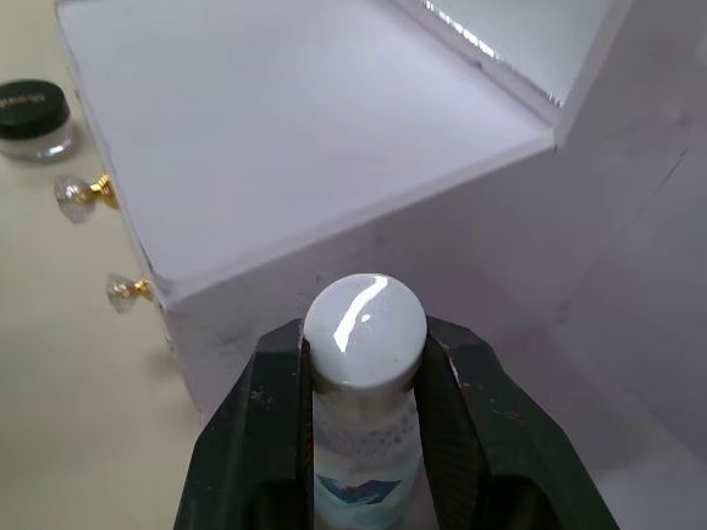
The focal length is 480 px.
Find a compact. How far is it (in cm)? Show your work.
Pixel: (25, 112)
Endpoints: (13, 81), (39, 159)
Apparent size = √((39 − 13)² + (159 − 81)²) = 82 px
Physical size ≈ 5.4 cm
Distance = focal length × physical size / apparent size = 480 × 5.4 / 82 = 31.6 cm
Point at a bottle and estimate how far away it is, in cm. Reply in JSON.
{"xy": [366, 324], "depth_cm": 8.6}
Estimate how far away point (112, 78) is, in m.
0.15
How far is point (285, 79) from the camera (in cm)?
15.4
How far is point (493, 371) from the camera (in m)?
0.07
